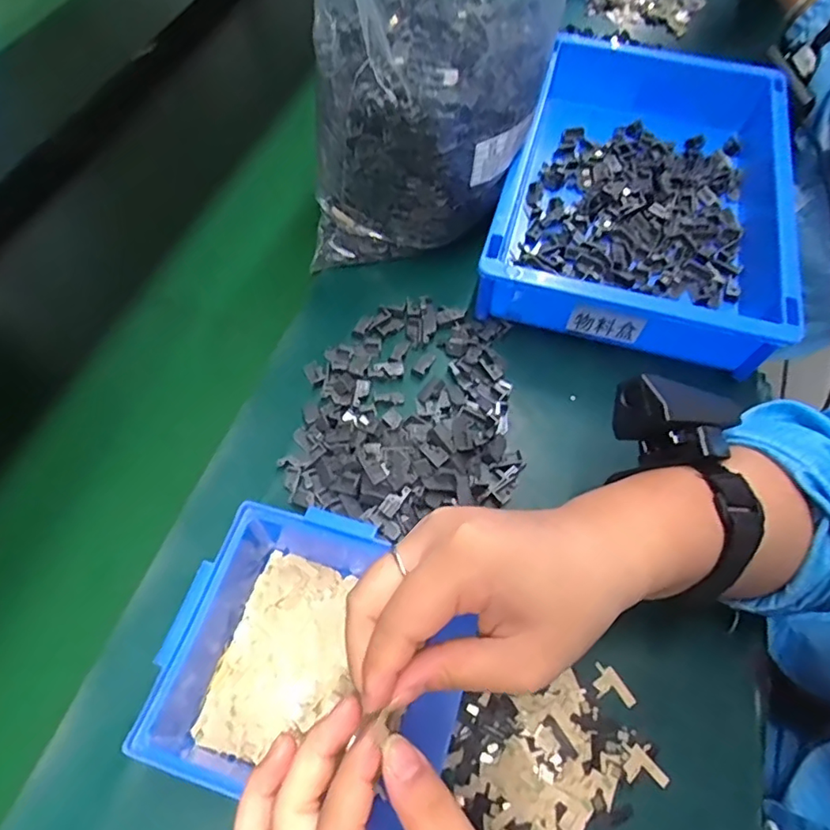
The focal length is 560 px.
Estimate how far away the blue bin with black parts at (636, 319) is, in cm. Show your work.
Endpoints: (638, 47), (638, 351)
Real size ≈ 25.2 cm
Size in the image = 351 - 47 = 304 px
Distance from the camera = focal length · real size / size in the image = 560 · 25.2 / 304 = 46.4 cm
